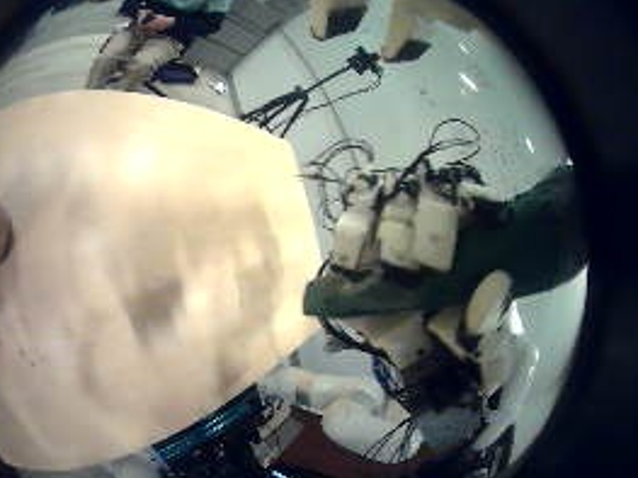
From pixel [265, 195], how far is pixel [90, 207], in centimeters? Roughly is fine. I get 47cm.
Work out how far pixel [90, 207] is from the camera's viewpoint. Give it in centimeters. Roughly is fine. That's 13cm.
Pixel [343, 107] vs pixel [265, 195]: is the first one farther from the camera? yes
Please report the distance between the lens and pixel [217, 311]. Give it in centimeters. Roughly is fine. 31cm, roughly.
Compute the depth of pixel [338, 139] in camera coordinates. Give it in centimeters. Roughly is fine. I'd say 118cm.
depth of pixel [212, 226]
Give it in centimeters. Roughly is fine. About 35cm.
